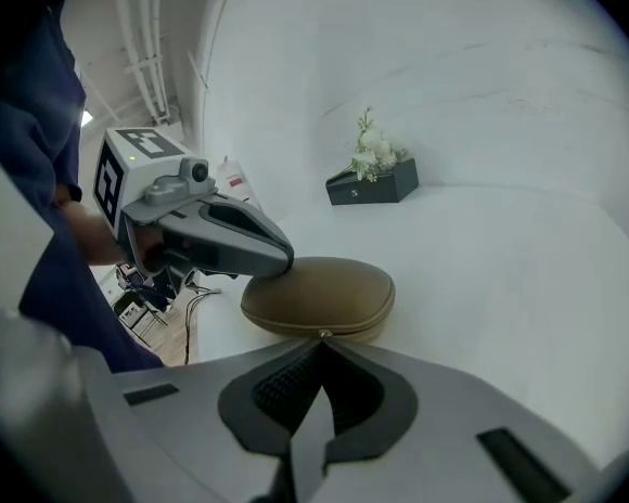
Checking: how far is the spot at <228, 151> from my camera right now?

151.9 centimeters.

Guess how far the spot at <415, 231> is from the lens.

23.5 centimeters.

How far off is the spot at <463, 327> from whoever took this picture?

9.6 centimeters.

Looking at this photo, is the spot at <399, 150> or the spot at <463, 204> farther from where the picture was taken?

The spot at <399, 150>.

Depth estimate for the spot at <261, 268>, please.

12.0 centimeters.

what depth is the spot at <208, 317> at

25.5 centimeters.

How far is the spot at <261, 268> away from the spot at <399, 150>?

48.0 centimeters.

